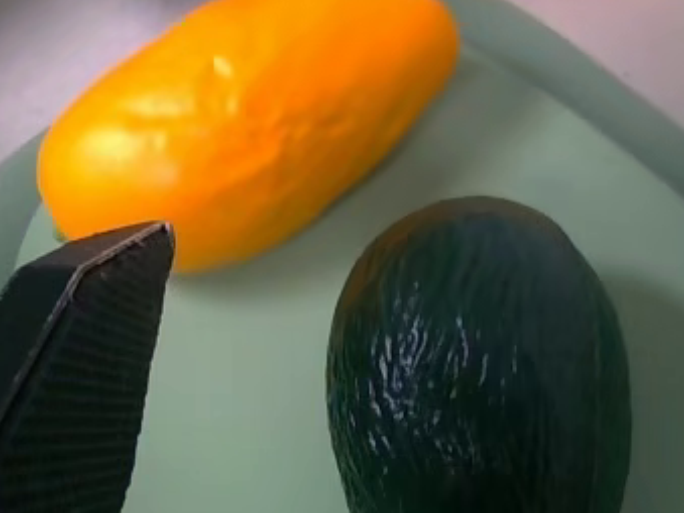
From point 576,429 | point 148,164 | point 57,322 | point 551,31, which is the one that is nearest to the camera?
point 57,322

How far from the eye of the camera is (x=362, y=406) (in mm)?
135

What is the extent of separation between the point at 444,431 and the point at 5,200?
0.589ft

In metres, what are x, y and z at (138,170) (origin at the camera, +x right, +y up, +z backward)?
(-0.046, 0.019, -0.180)

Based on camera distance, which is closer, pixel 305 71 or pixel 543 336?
pixel 543 336

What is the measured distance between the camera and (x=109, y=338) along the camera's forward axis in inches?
3.22

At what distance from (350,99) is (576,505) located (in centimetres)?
10.3

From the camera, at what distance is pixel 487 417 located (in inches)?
4.92

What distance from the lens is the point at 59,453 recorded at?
7.0cm

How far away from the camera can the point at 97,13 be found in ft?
1.002

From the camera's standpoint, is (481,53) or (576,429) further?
(481,53)

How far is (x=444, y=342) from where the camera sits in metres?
0.131

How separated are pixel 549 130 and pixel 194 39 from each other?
0.314 feet

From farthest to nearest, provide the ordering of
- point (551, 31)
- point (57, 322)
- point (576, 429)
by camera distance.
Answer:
point (551, 31) > point (576, 429) > point (57, 322)

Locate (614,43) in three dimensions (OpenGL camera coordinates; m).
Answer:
(0.079, 0.062, -0.224)

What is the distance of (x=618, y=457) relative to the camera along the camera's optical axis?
13.8 cm

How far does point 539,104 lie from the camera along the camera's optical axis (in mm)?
216

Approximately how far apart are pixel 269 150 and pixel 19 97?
149 millimetres

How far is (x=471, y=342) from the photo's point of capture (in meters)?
0.130

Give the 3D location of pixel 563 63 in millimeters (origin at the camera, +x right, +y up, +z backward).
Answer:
(64, 55, -223)

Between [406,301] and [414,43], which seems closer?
[406,301]

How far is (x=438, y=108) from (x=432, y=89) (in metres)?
0.020
